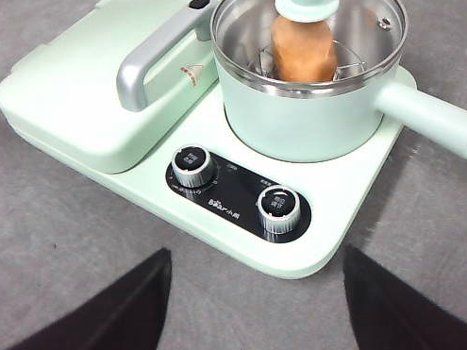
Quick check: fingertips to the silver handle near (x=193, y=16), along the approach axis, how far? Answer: Roughly 31.0 centimetres.
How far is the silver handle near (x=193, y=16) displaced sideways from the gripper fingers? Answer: Left 5.6 centimetres.
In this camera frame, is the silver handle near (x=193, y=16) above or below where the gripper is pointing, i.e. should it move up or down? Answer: Up.
